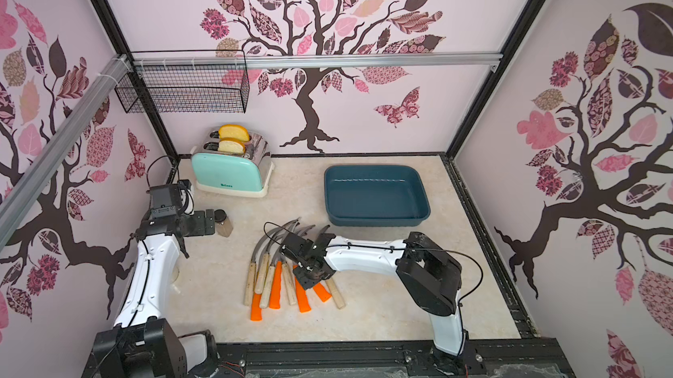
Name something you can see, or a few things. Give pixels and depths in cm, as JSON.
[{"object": "pale bread slice", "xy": [226, 145], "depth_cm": 100.4}, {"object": "black wire basket", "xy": [146, 89], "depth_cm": 99.4}, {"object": "orange handle sickle", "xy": [256, 308], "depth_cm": 83.5}, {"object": "yellow bread slice", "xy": [234, 132], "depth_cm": 102.7}]
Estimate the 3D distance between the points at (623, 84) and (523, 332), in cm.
66.4
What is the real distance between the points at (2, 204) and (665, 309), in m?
1.260
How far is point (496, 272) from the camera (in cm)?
93.7
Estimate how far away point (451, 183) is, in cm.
115.0
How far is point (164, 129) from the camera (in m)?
1.152
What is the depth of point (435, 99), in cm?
110.0
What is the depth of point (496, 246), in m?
1.019
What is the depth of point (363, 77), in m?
1.027
